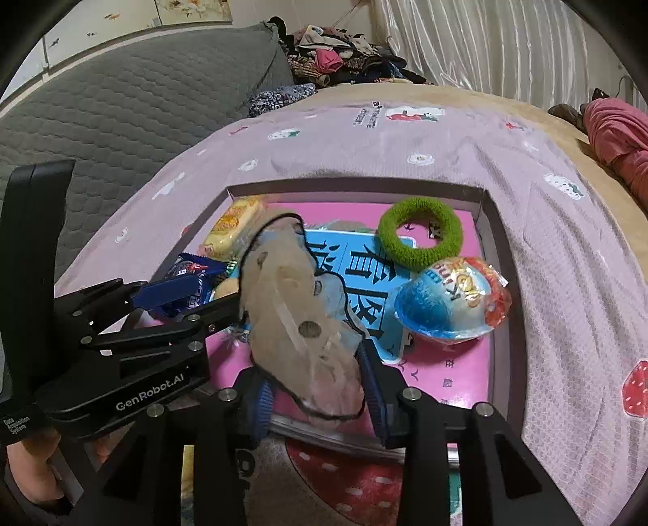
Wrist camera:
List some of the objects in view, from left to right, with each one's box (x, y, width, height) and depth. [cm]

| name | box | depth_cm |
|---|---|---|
| yellow snack package | [199, 197, 65, 65] | 22.4 |
| pink box lid | [207, 202, 284, 233] | 12.6 |
| green fuzzy ring | [377, 197, 86, 74] | 20.4 |
| blue plastic-wrapped egg | [394, 257, 117, 87] | 11.2 |

